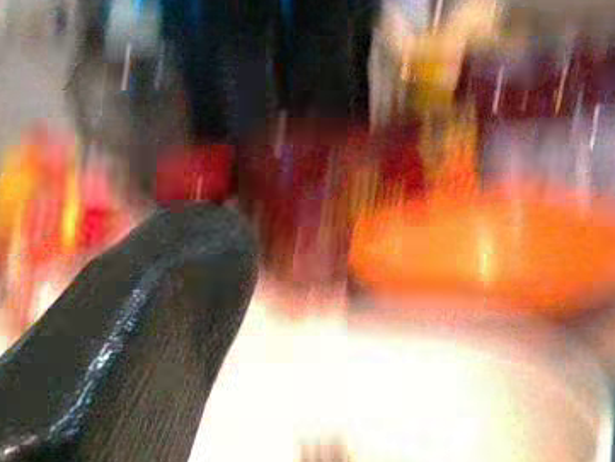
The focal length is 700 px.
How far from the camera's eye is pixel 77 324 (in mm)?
70

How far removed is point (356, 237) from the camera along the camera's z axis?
0.481m

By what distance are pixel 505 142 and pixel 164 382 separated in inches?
18.77

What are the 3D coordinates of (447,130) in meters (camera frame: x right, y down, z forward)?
(0.108, -0.078, 0.528)

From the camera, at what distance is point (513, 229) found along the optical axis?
1.625ft

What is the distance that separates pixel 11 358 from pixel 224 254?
2.9 centimetres

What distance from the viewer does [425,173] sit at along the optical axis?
0.533 m

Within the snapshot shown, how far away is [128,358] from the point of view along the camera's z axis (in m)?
0.069

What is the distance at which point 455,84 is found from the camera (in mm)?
525

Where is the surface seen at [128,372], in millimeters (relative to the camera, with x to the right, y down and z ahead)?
(-16, 13, 69)

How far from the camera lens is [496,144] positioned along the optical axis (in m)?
0.517

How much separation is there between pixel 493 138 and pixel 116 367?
48.4cm

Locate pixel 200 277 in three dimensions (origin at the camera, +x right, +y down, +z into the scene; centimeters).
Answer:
(-1.2, 0.5, 8.4)

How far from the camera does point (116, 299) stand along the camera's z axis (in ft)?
0.237

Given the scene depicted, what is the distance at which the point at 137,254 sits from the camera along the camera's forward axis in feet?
0.262
